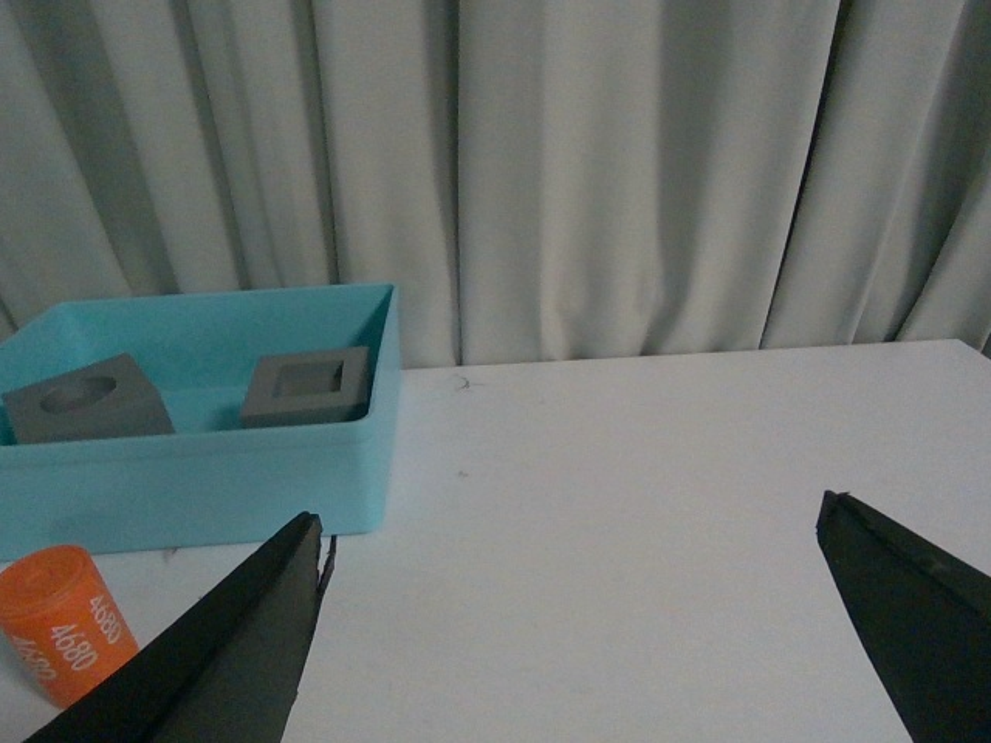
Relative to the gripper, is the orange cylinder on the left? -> yes
